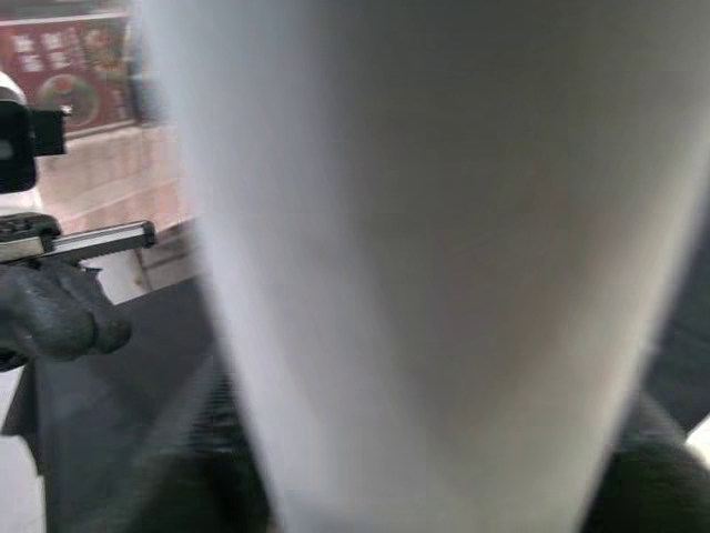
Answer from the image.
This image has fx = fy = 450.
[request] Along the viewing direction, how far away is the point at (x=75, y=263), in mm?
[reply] 222
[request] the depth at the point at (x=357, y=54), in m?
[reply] 0.041
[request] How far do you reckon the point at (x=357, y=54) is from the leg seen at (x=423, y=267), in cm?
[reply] 2.2
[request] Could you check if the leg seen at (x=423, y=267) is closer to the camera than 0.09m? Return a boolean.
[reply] True
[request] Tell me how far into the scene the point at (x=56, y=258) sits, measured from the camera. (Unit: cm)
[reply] 21.4
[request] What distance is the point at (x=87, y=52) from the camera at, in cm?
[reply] 63.7
